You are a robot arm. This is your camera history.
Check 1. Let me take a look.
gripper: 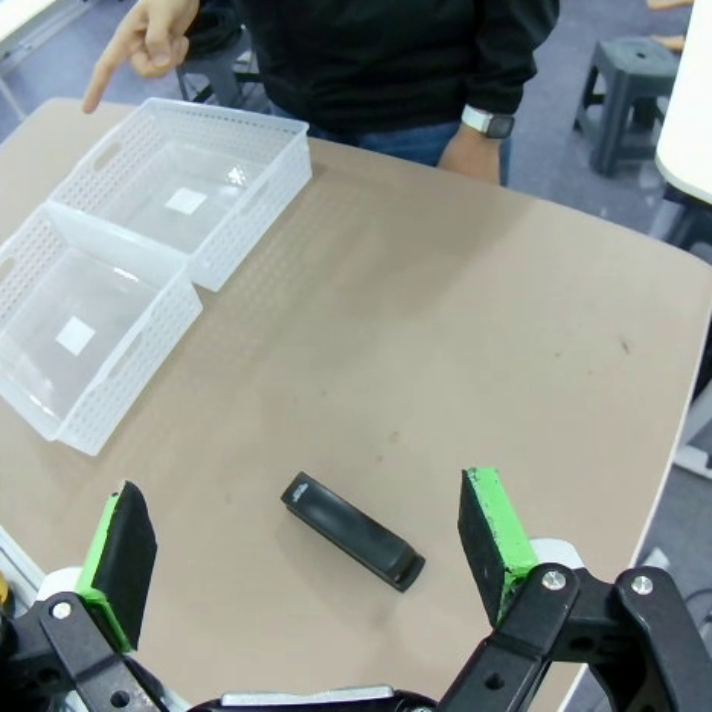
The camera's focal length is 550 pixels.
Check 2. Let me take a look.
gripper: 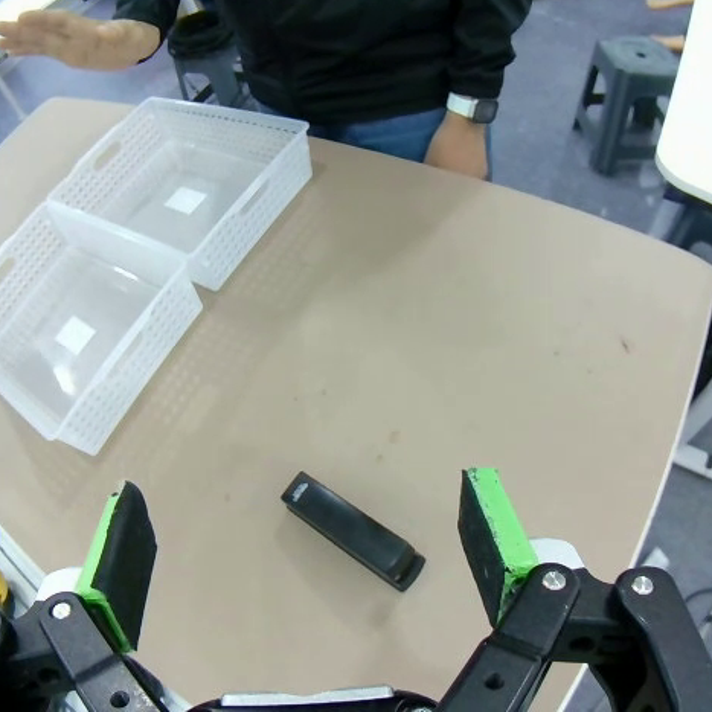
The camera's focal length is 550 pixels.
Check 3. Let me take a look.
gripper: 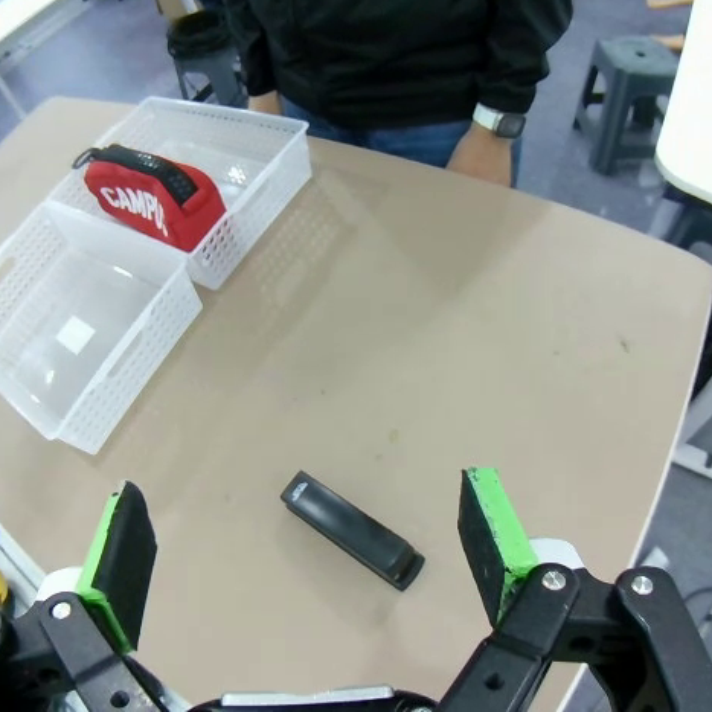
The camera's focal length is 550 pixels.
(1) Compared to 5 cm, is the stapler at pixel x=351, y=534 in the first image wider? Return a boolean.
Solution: false
